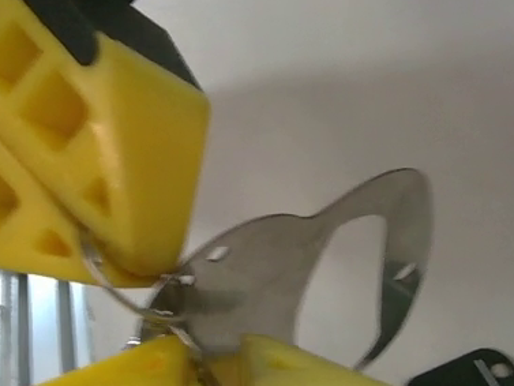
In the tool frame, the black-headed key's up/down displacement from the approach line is 10.3 cm down.
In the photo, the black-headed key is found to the right of the gripper.
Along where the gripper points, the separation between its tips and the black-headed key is 9.1 cm.
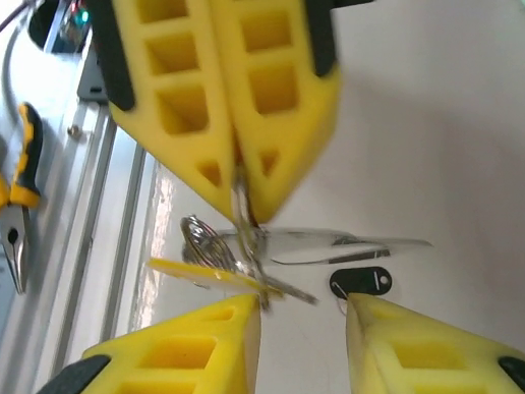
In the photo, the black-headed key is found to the right of the gripper.
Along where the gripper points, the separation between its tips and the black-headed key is 16.5 cm.
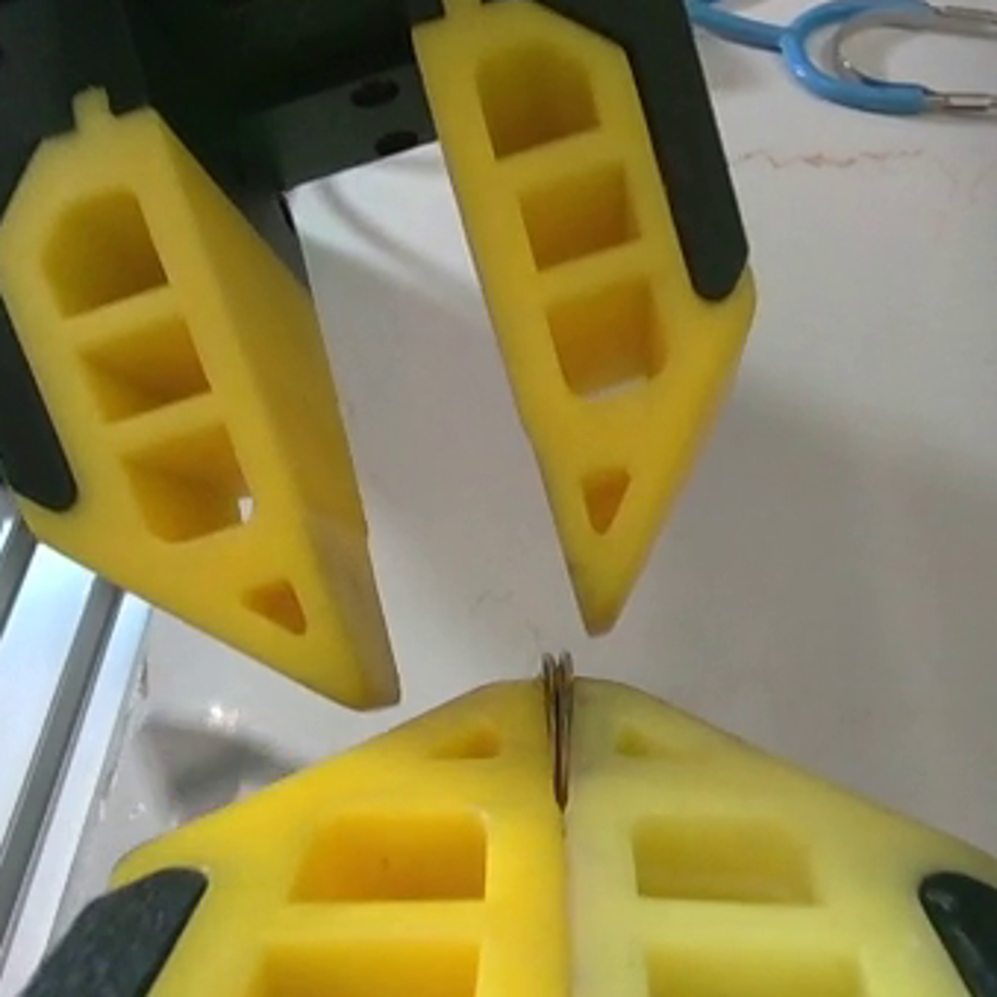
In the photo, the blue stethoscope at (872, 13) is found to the right of the gripper.
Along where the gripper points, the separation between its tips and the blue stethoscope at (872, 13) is 41.5 cm.
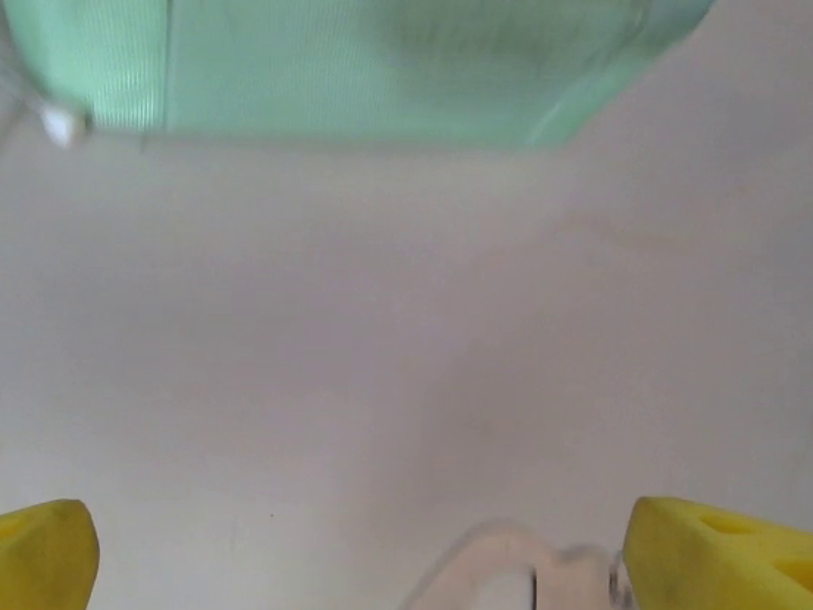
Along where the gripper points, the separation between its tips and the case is 13.4 cm.
